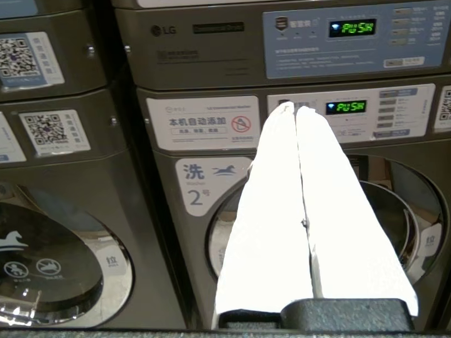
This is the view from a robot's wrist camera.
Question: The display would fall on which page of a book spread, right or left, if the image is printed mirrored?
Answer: Left

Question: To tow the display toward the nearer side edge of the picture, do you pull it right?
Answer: Yes

